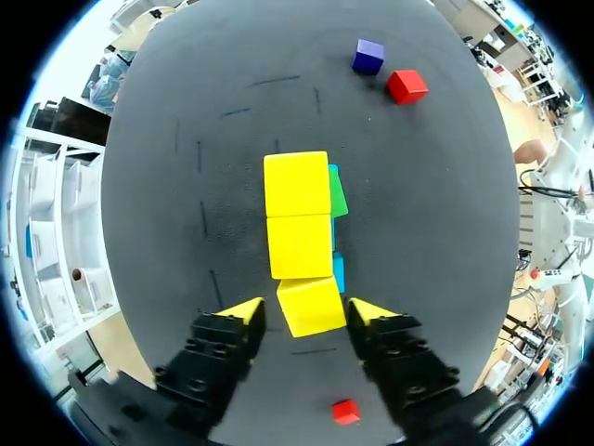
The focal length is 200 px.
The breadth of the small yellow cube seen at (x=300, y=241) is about 2.9 centimetres.
